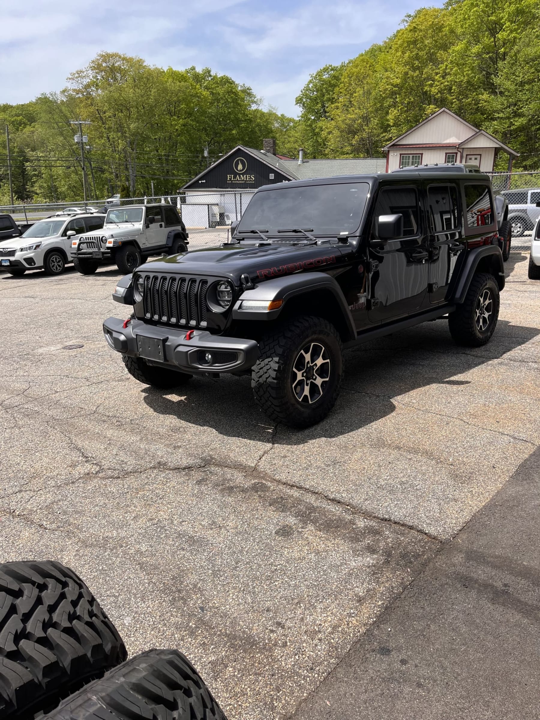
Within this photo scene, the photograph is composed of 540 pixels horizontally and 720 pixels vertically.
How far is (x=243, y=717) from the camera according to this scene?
6.57 ft

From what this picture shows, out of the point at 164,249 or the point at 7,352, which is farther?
the point at 164,249

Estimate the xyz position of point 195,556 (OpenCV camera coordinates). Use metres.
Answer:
(-0.38, 1.01, 2.93)

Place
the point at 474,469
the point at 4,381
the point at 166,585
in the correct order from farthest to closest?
1. the point at 4,381
2. the point at 474,469
3. the point at 166,585

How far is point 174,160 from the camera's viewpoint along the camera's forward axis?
70250 mm

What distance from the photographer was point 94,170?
236ft

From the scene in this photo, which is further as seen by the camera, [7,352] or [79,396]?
[7,352]

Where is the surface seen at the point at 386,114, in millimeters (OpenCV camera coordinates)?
(12387, -26133, 61031)

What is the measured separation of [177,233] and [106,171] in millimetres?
58841

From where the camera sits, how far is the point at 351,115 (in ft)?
203

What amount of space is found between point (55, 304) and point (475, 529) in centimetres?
1023

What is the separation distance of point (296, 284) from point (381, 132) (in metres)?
63.1

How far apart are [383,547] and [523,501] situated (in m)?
0.99

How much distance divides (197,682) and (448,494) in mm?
2458

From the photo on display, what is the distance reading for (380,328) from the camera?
5348 mm

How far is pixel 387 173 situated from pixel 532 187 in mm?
23114

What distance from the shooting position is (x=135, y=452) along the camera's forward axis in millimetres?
4207

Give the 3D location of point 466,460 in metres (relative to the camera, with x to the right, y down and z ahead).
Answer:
(1.33, 0.68, 3.90)

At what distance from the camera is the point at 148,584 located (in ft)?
8.94

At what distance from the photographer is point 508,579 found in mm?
2654

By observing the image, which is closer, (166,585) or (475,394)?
(166,585)

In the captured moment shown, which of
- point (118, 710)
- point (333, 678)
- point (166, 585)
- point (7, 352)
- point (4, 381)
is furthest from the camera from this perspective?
point (7, 352)

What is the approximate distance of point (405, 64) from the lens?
182ft
